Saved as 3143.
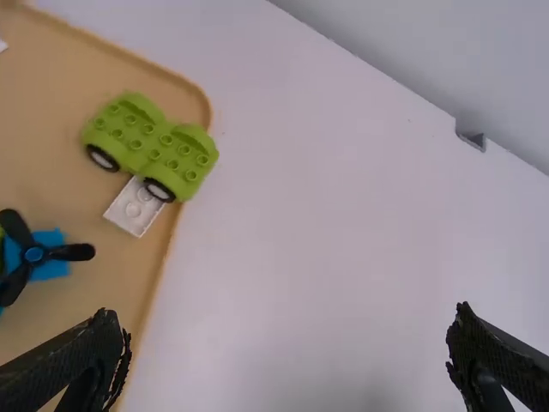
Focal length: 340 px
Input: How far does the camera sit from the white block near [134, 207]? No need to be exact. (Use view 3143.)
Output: 260 mm from the camera.
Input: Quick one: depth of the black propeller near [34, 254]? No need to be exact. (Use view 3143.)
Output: Estimated at 211 mm.
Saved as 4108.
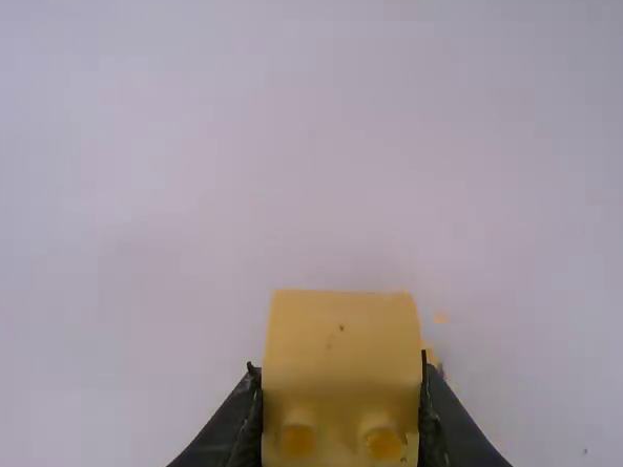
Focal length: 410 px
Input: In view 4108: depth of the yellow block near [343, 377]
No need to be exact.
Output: About 82 mm from the camera.
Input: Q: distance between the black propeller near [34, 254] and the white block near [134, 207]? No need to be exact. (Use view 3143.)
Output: It's about 72 mm.
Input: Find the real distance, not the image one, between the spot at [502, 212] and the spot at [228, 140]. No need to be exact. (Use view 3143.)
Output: Estimated: 420 mm.
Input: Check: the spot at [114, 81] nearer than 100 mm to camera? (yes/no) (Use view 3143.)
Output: no
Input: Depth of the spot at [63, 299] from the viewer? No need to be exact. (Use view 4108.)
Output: 230 mm.
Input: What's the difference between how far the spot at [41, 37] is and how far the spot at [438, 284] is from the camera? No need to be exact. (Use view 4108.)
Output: The spot at [41, 37] sits 51 mm further back.
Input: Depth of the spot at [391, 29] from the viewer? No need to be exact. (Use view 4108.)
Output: The depth is 218 mm.
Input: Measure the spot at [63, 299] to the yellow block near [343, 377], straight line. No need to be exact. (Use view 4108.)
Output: Best guess: 206 mm.
